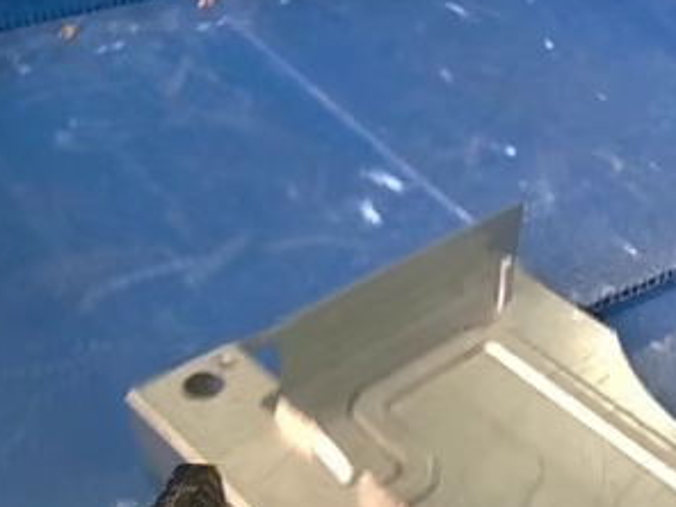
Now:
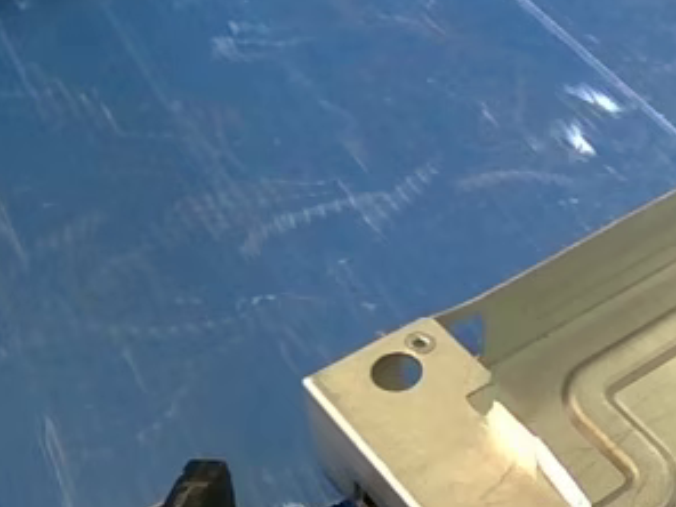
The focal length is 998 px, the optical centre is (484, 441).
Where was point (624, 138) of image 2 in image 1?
[407, 210]
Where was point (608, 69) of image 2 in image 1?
[397, 156]
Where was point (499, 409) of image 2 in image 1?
[286, 410]
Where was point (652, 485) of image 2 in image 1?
[418, 472]
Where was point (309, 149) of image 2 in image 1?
[138, 224]
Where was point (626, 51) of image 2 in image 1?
[413, 142]
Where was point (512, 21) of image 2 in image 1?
[316, 118]
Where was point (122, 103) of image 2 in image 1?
out of view
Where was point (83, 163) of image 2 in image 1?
out of view
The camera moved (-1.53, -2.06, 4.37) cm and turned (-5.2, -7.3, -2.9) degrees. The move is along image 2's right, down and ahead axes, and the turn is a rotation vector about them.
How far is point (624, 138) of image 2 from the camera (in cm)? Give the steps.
Match in image 1: (407, 210)
Lens distortion: small
Corrected for the turn = (407, 210) rotated by (5.2, 7.3, 2.9) degrees = (548, 112)
Parallax in x = 548 - 624 = -76 px
Pixels from centre = 548 - 484 = 64 px
Depth = (focal length * move right - pixels from centre * move ahead) / parallax = (998 * (-1.53) - 64 * 4.37) / (-76) = (-1526.94 - 279.68) / (-76) = -1806.62 / (-76) = 23.8 cm
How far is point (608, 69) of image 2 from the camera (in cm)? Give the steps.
Match in image 1: (397, 156)
Lens distortion: small
Corrected for the turn = (397, 156) rotated by (5.2, 7.3, 2.9) degrees = (541, 55)
Parallax in x = 541 - 608 = -67 px
Pixels from centre = 541 - 484 = 57 px
Depth = (focal length * move right - pixels from centre * move ahead) / parallax = (998 * (-1.53) - 57 * 4.37) / (-67) = (-1526.94 - 249.09) / (-67) = -1776.03 / (-67) = 26.5 cm
